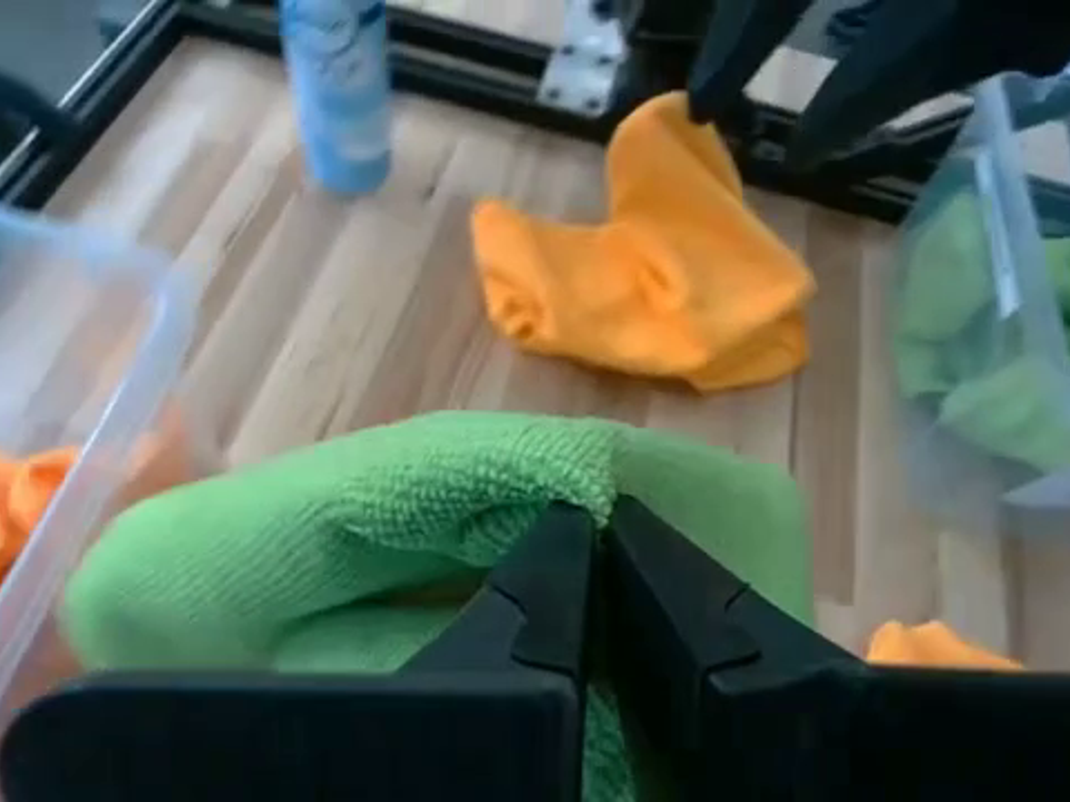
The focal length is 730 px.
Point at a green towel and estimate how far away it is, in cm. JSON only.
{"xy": [297, 566], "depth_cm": 11.5}
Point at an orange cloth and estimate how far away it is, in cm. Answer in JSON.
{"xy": [926, 644], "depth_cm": 35.5}
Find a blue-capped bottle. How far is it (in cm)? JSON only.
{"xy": [353, 157], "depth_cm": 47.3}
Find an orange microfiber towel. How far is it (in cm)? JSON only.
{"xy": [658, 292], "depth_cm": 43.8}
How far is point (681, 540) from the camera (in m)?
0.086
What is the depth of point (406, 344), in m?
0.444
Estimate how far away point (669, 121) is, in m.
0.428
